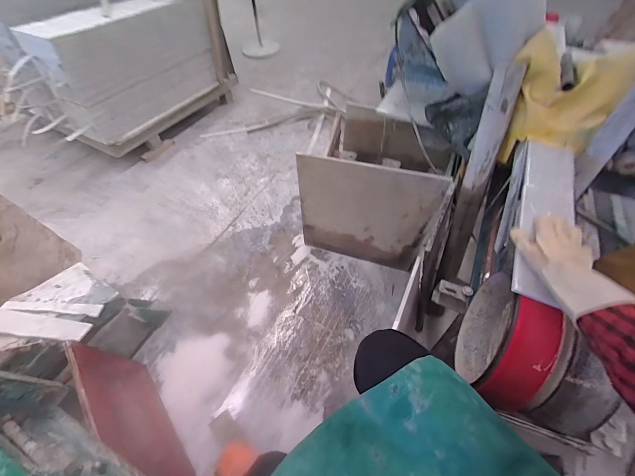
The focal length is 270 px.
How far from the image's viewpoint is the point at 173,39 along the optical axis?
1782mm

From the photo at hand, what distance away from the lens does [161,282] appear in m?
1.408

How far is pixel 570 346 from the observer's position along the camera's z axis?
46.4 centimetres

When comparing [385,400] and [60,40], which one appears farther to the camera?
[60,40]

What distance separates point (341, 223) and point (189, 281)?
30.41 inches

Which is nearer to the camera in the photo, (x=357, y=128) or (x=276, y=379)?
(x=276, y=379)

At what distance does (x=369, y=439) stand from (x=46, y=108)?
245.6cm

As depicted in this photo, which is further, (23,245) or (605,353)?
(23,245)

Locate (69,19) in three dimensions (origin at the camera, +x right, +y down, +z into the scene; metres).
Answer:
(-1.280, -1.128, 1.409)

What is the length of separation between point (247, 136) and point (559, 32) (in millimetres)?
1792

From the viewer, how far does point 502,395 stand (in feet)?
1.791

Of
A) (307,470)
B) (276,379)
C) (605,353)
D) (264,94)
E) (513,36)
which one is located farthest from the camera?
(264,94)

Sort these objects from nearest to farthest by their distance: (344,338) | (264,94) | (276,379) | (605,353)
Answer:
(605,353), (276,379), (344,338), (264,94)

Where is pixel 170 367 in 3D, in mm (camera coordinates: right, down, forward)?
(-606, 535, 1123)

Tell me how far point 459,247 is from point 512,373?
2.008ft

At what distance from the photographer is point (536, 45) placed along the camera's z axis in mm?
723

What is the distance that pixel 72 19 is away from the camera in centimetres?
139.7

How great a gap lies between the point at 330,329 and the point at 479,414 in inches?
33.92

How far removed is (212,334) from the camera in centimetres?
119.3

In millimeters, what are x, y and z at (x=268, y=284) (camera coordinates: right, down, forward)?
(-239, 230, 1345)

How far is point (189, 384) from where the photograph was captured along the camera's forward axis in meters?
1.109

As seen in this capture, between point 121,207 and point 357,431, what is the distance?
1.863m

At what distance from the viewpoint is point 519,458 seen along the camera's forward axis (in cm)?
36.9
